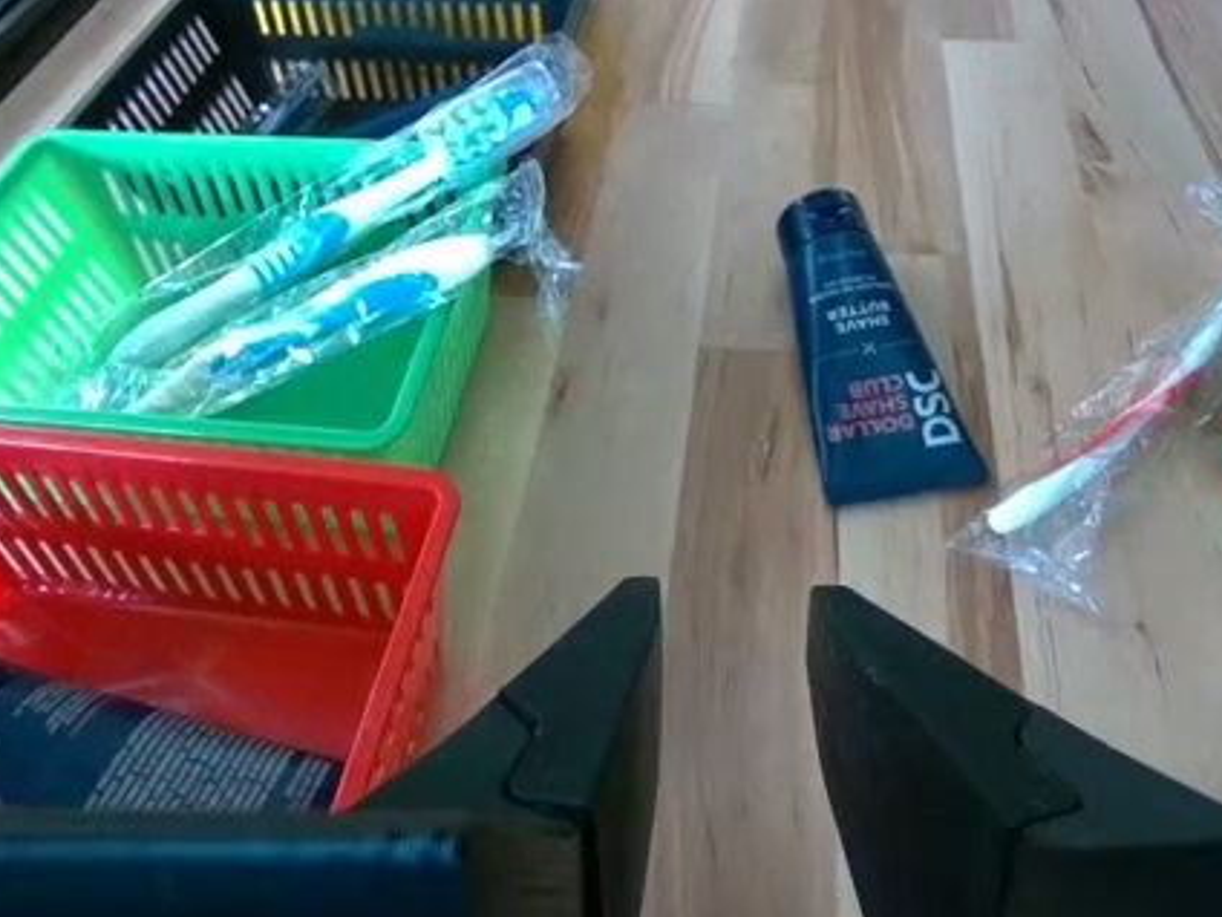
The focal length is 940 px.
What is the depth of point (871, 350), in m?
0.270
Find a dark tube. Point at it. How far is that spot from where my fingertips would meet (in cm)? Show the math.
Where the fingertips would meet: pixel (737, 642), depth ≈ 11.0 cm
Dark tube: pixel (892, 442), depth ≈ 25.9 cm
Forward = object depth - fingertip depth = 25.9 - 11.0 = 14.9 cm
Right of the fingertips ≈ 5.7 cm
Down from the fingertips ≈ -2.9 cm
Straight-line distance = sqrt(forward^2 + right^2 + down^2) = sqrt(14.9^2 + 5.7^2 + (-2.9)^2) = 16.2 cm
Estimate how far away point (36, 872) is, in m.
0.034
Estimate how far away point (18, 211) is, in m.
0.276
